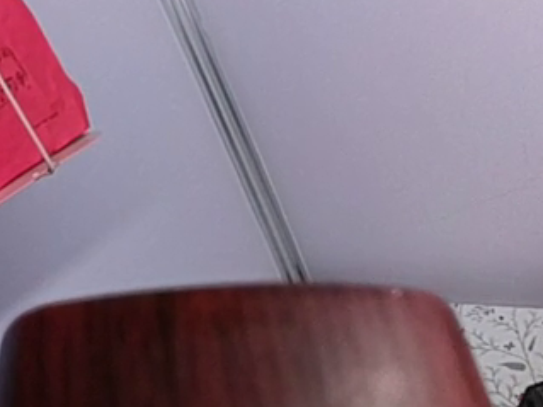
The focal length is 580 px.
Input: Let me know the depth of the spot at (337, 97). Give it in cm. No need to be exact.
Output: 78 cm
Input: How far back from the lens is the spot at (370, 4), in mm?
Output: 680 mm
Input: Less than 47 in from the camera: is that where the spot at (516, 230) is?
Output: yes
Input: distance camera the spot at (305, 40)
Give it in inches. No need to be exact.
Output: 30 in
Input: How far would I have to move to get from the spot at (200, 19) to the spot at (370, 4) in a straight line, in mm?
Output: 276 mm
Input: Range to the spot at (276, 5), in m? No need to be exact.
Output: 0.75 m
